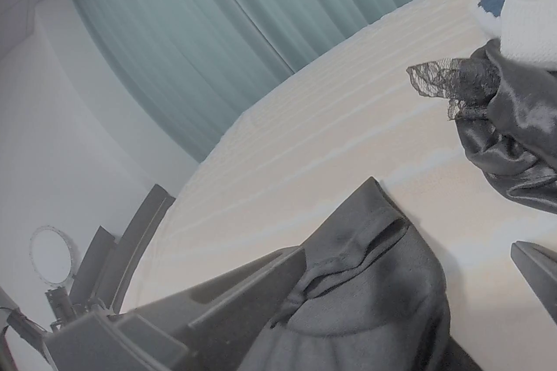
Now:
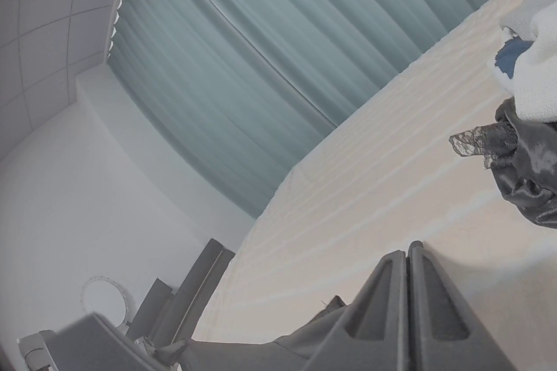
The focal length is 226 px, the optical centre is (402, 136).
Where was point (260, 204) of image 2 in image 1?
[207, 150]
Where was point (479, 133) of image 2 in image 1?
[449, 67]
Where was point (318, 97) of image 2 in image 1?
[280, 40]
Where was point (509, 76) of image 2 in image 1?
[495, 15]
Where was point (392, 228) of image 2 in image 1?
[326, 182]
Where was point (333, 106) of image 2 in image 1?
[296, 54]
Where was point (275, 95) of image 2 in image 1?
[234, 33]
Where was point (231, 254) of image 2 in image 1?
[172, 200]
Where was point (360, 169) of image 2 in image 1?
[307, 115]
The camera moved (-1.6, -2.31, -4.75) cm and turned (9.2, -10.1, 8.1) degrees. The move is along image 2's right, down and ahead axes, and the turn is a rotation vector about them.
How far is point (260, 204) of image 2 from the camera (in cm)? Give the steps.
In image 1: (207, 150)
Lens distortion: too large to triangulate
Estimated depth ≈ 205.9 cm
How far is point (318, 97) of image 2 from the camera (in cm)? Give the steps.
In image 1: (280, 40)
Lens distortion: too large to triangulate
Estimated depth ≈ 150.0 cm
